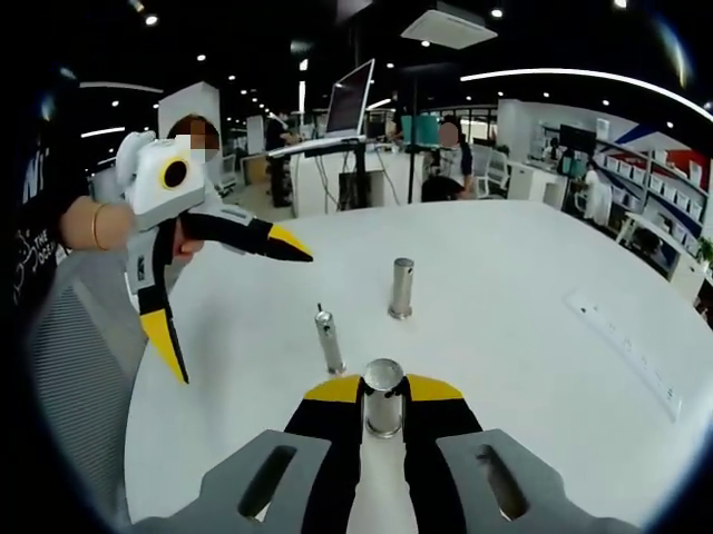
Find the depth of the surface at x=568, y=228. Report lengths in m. 0.53m
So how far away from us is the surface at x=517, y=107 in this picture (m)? 3.70m
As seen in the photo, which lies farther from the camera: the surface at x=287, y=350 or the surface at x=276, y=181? The surface at x=276, y=181
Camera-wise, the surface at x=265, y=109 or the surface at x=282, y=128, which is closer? The surface at x=282, y=128
